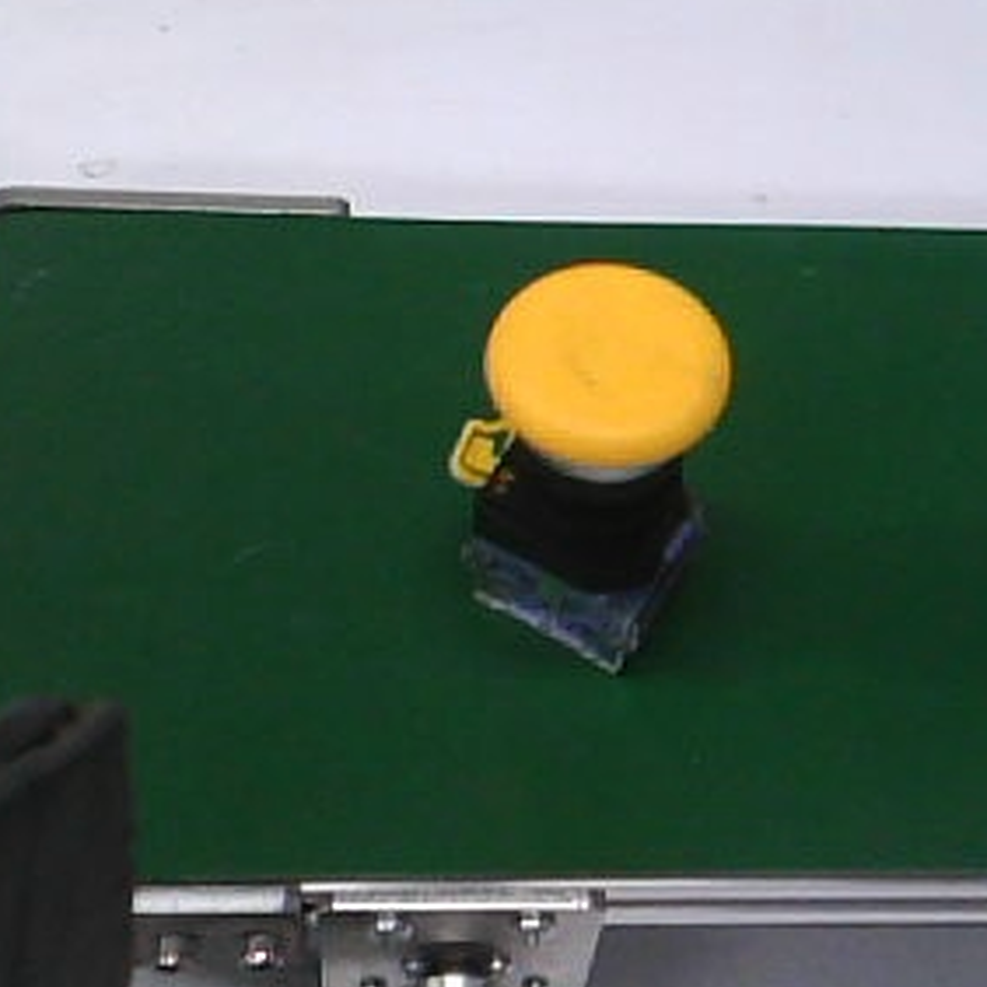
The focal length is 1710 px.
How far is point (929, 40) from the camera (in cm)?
51.2
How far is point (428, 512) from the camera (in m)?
0.328
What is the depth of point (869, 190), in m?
0.477
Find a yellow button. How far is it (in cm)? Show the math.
Location: (607, 362)
Endpoints: (488, 365), (729, 365)
Size in pixels = 729 − 488 = 241 px
Actual size ≈ 3.8 cm
Depth = focal length × actual size ÷ size in pixels = 1710 × 3.8 ÷ 241 = 27.0 cm
